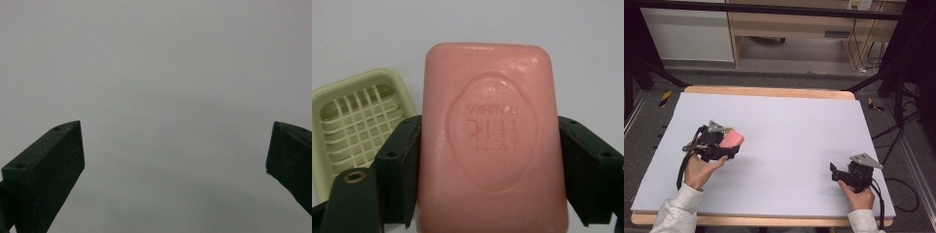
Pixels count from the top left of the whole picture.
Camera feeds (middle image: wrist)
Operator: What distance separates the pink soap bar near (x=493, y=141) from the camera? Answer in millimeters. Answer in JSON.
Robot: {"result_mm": 75}
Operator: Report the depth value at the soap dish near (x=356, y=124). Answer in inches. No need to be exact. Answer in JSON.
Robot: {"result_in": 8}
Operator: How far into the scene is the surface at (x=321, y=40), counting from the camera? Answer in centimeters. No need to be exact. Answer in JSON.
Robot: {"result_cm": 26}
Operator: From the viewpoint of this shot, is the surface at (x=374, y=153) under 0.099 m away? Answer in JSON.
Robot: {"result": false}
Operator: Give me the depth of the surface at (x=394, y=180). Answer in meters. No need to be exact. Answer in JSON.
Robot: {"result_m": 0.07}
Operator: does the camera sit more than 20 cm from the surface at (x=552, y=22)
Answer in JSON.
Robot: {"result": true}
